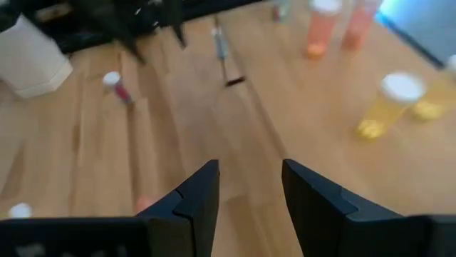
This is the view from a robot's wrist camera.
Which of the gripper's sides, right or left, faces away from the yellow bottle seen at (x=437, y=101) from the wrist camera's view?
a: right b: left
b

If this photo were turned upside down, which would then appear higher in it: the yellow bottle seen at (x=437, y=101) or the pink bottle seen at (x=352, y=33)?
a: the pink bottle b: the yellow bottle
b

Gripper's trailing side when heading for the white cap seen at (x=402, y=86), camera view: left or right?
a: right b: left
b

Would pushing the yellow bottle seen at (x=437, y=101) to the left, as seen from the camera, move it toward the pink bottle seen at (x=352, y=33)?
a: yes b: no
a

Sweeping upward from the bottom border of the picture, would the yellow bottle seen at (x=437, y=101) be reached before the pink bottle seen at (x=352, y=33)?
a: no b: yes
b

Hit the pink bottle seen at (x=352, y=33) from its right side, as seen in the image: would it move toward the picture's middle?
a: no b: yes
b

